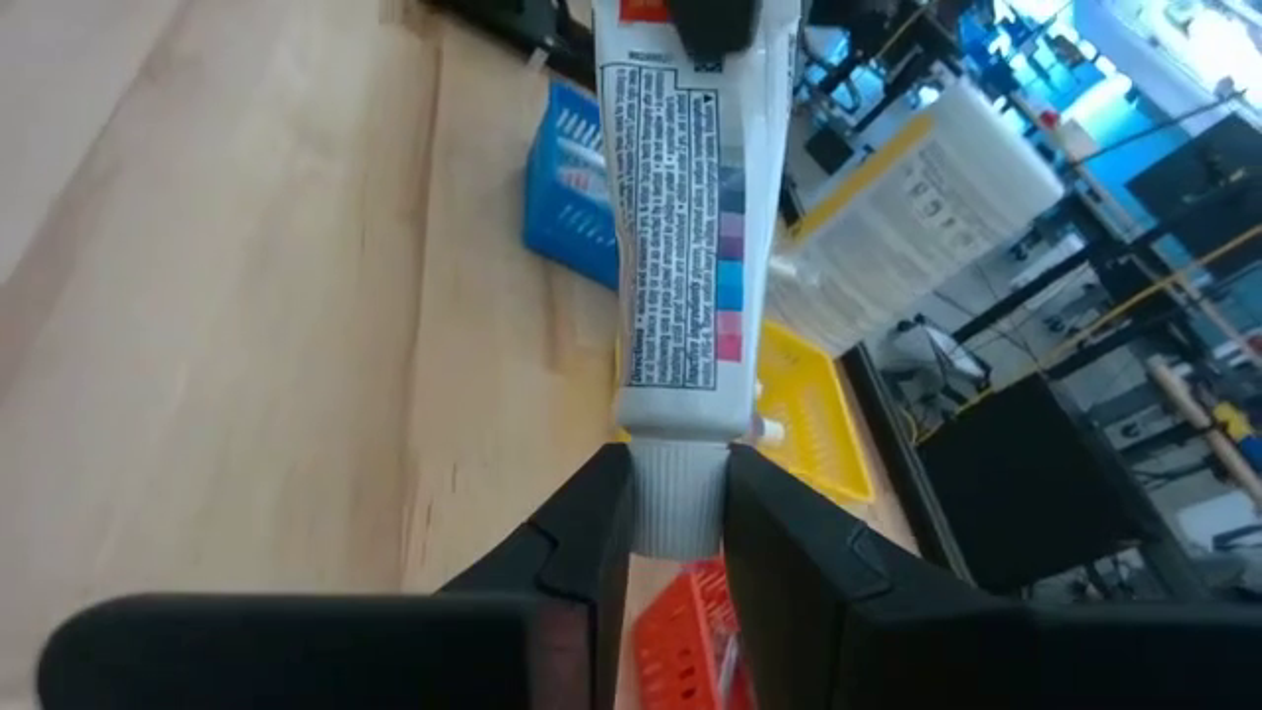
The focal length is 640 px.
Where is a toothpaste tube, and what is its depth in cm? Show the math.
Pixel: (695, 115)
Edges: (697, 62), (697, 557)
Apparent size = 557 - 62 = 495 px
True size ≈ 7.9 cm
Distance = focal length × true size / apparent size = 640 × 7.9 / 495 = 10.2 cm
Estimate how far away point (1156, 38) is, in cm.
361.1
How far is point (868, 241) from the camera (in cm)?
45.5
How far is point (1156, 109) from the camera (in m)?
3.485
